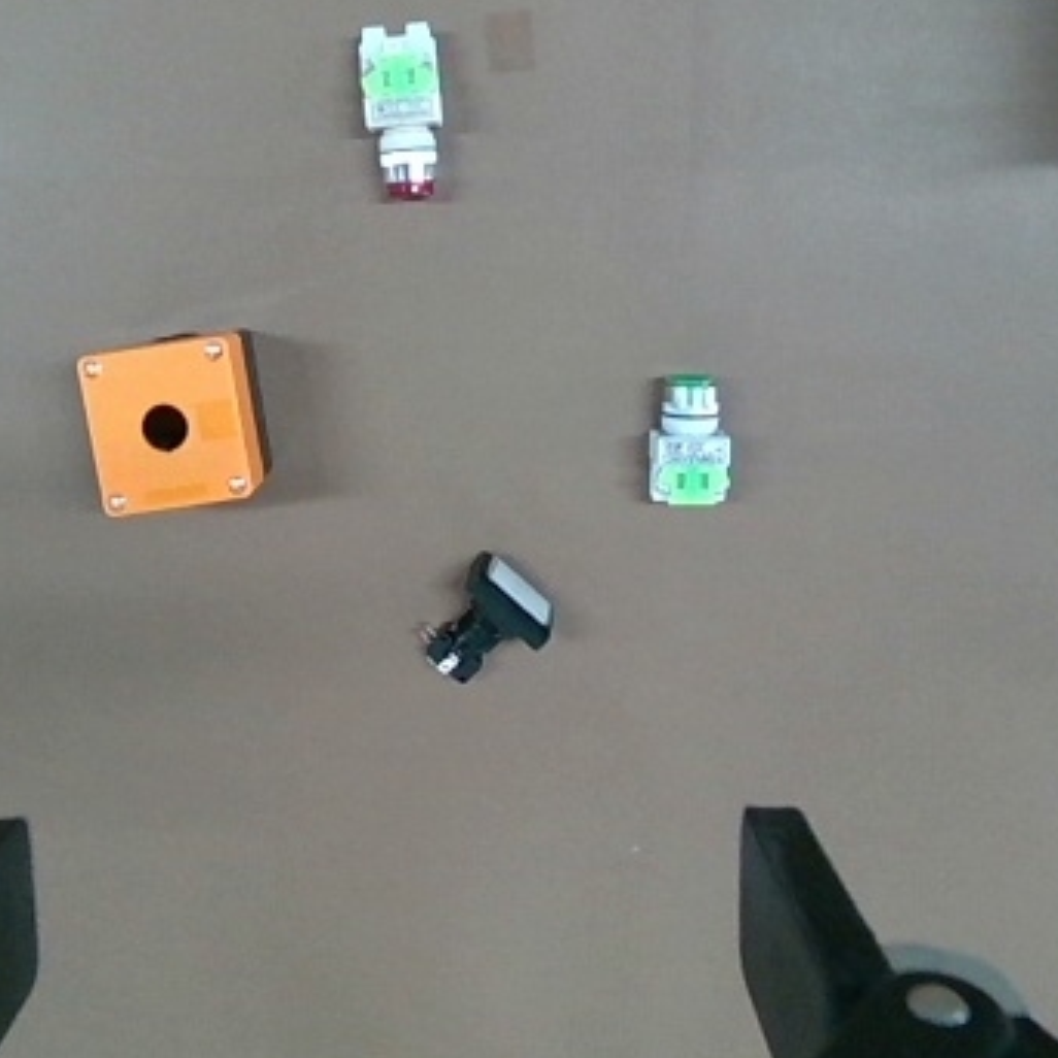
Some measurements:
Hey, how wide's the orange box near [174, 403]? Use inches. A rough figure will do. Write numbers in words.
Three inches
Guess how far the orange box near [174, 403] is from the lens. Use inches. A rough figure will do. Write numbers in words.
Twenty-two inches
